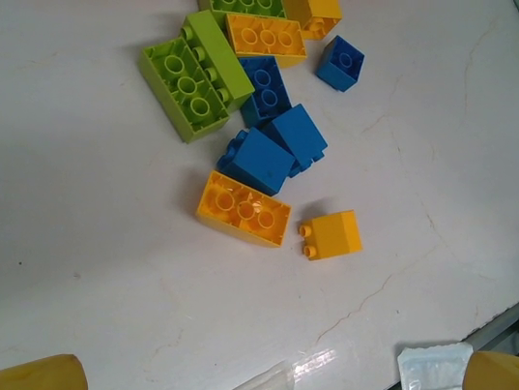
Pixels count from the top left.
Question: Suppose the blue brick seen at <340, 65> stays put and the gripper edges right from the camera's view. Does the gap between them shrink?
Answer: yes

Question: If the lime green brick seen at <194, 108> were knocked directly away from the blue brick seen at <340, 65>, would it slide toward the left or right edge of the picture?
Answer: left

